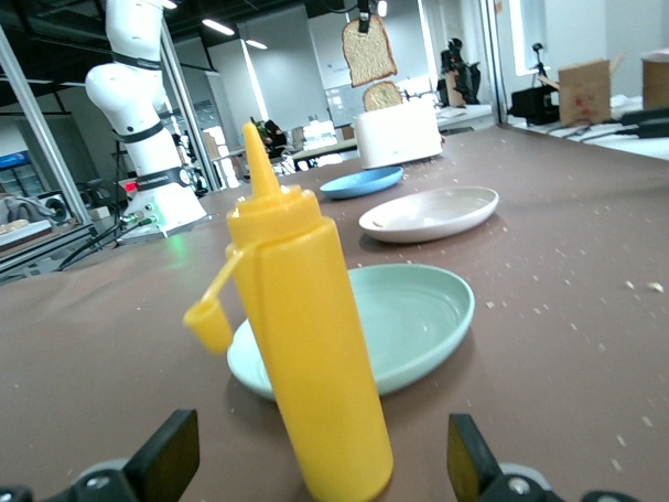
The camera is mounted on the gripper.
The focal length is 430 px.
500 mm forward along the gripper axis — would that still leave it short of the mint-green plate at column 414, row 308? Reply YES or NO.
NO
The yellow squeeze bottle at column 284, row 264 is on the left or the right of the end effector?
Left
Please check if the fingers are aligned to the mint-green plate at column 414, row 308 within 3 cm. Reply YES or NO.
NO
